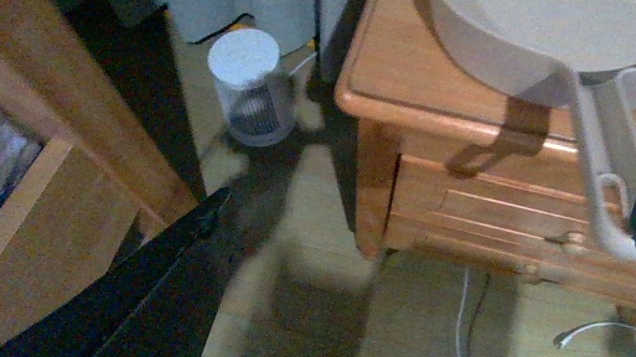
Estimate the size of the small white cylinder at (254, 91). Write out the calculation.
True span ≈ 20.4 cm
Endpoints: (236, 31), (271, 143)
Span in the image = √((271 − 236)² + (143 − 31)²) = 117 px
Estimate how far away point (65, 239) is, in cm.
44.7
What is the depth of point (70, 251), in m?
0.458
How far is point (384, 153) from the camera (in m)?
0.427
